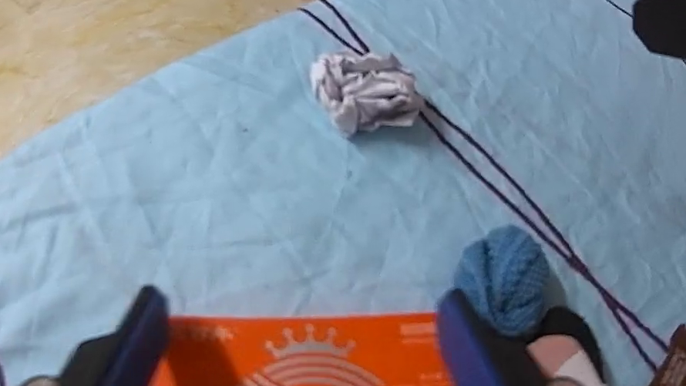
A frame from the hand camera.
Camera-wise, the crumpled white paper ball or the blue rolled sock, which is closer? The blue rolled sock.
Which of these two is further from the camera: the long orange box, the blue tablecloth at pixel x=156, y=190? The blue tablecloth.
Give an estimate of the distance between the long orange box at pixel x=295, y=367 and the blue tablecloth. Roughly 0.091 m.
